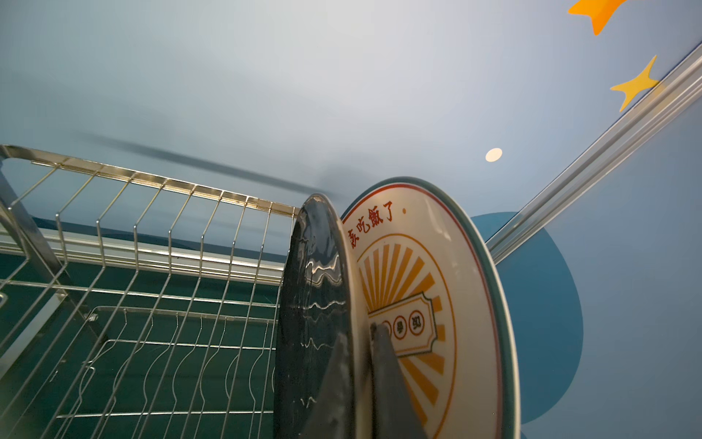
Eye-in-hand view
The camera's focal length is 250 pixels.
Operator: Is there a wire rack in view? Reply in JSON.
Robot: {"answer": "yes"}
Operator: quick q: the spot at pixel x=416, y=56 under 70cm from the cam?
Robot: yep
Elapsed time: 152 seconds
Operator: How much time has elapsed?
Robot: 152 seconds have elapsed.
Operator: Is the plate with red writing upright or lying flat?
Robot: Upright
Operator: How far back from the lens is the sunburst plate at pixel x=414, y=289? Answer in centimetres.
Robot: 14.7
Operator: I need the actual distance from the sunburst plate at pixel x=414, y=289 to the black plate at pixel x=308, y=304, not the on-screen one. Answer in centimetres.
Robot: 6.5
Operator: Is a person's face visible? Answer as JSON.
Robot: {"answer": "no"}
